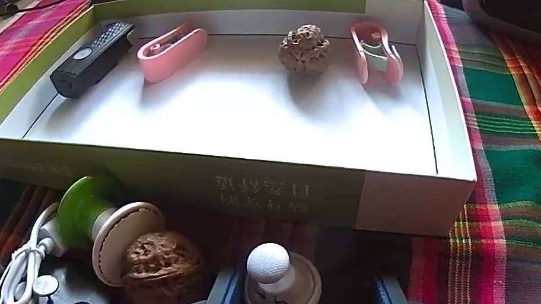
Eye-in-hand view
Prompt: Which direction would be a mistaken instruction for sliding from the white knob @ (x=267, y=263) over to the walnut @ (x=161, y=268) in this image, left or right?
Response: right

Prompt: Facing the camera, which way do I nudge the walnut so it gets nearer the white knob, my left or right?
Response: left

